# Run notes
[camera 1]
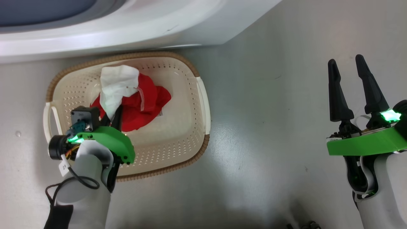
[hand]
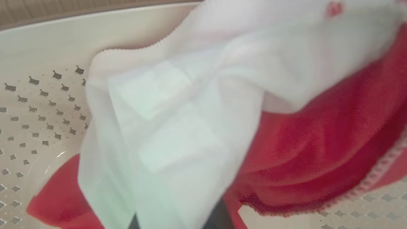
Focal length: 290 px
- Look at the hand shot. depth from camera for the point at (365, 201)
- Approximately 18.3 centimetres.
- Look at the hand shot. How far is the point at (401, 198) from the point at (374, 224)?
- approx 2.5 centimetres
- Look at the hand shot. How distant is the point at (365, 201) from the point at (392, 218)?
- I'd say 1.8 centimetres.
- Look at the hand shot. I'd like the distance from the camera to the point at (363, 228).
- It's roughly 18.3 centimetres from the lens.
